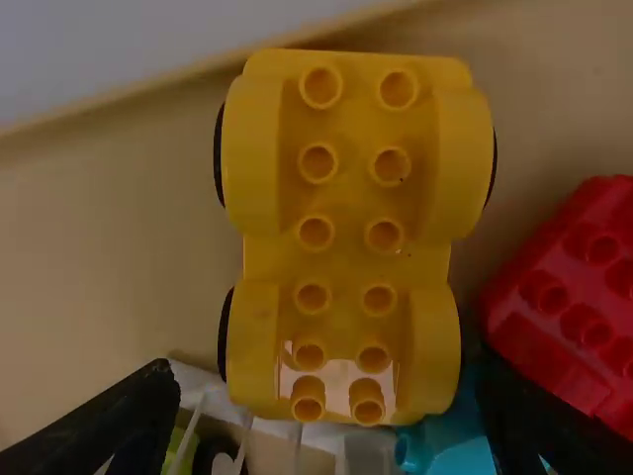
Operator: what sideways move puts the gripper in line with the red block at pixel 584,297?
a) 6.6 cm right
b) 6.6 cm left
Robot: a) 6.6 cm right
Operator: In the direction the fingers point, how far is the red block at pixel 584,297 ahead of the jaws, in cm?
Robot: 1.2 cm.
